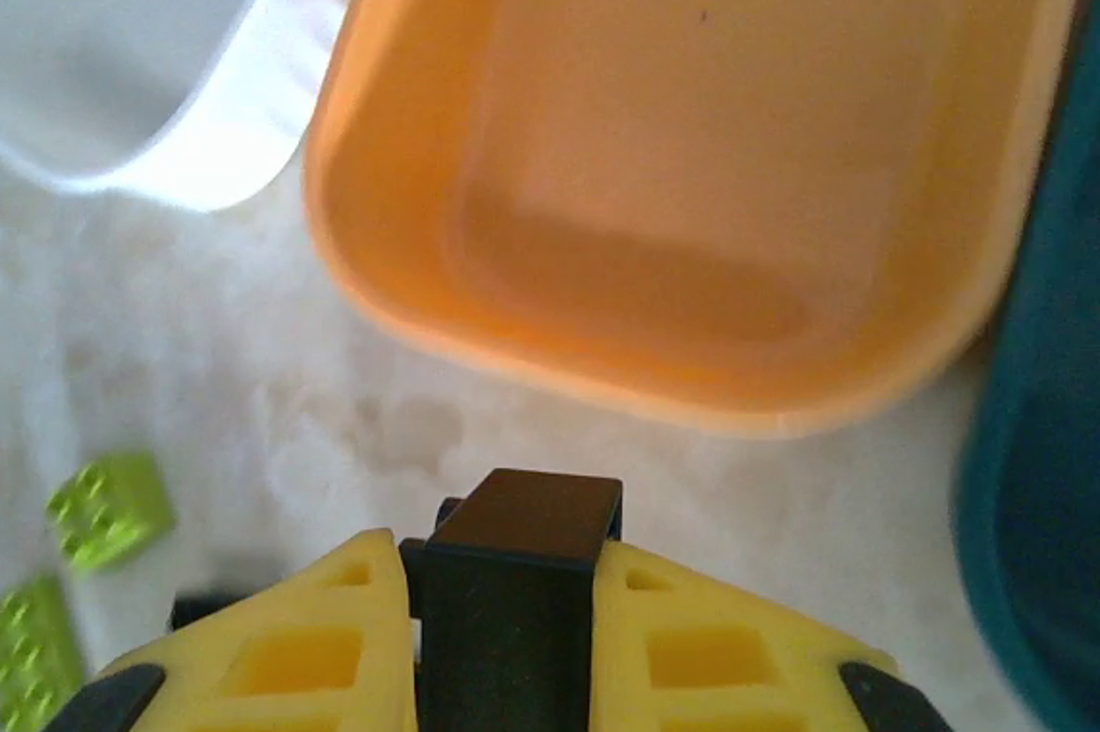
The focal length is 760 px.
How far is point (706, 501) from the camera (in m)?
0.21
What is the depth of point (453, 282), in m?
0.24
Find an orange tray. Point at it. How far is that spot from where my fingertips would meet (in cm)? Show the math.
Where the fingertips would meet: at (488, 585), depth ~ 9.3 cm
Orange tray: at (715, 118), depth ~ 22.9 cm
Ahead = object depth - fingertip depth = 22.9 - 9.3 = 13.6 cm
Right of the fingertips ~ 6.9 cm
Down from the fingertips ~ -9.0 cm
Total distance = sqrt(ahead**2 + right**2 + down**2) = sqrt(13.6**2 + 6.9**2 + (-9.0)**2) = 17.7 cm
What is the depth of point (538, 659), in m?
0.07
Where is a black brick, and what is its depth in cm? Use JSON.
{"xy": [523, 526], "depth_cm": 8.4}
